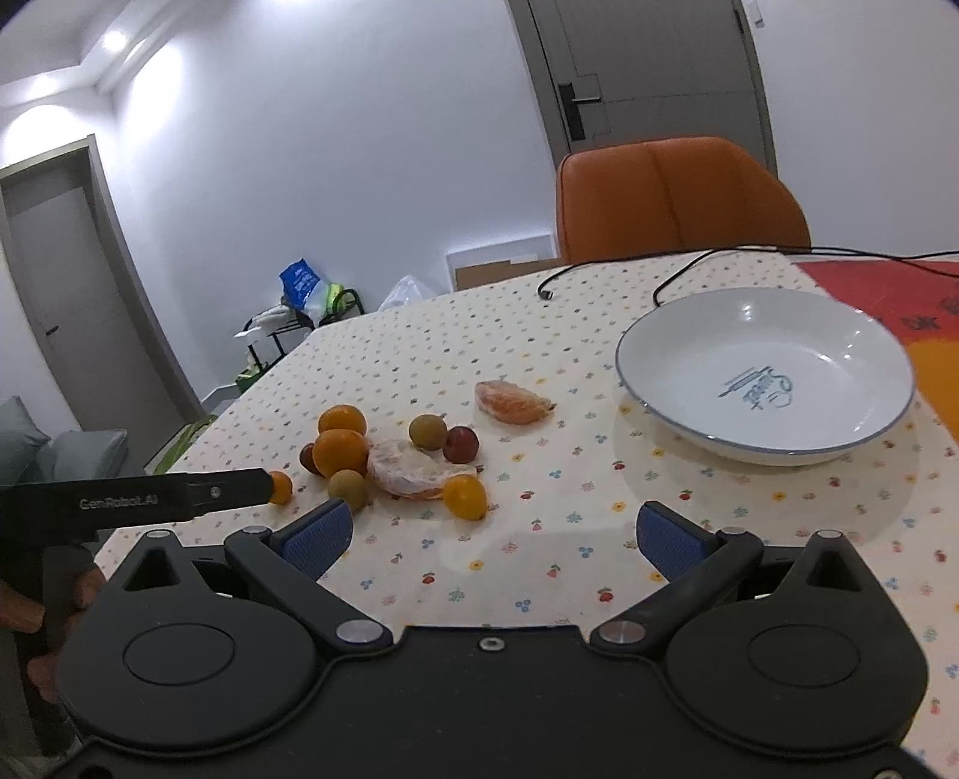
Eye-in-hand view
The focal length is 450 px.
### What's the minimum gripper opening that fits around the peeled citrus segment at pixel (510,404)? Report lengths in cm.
2.8 cm

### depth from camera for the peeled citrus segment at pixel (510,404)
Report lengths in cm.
30.1 cm

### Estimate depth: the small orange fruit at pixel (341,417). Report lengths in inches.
12.5 in

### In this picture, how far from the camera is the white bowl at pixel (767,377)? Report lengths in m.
0.263 m

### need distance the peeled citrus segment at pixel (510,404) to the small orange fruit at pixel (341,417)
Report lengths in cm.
12.5 cm

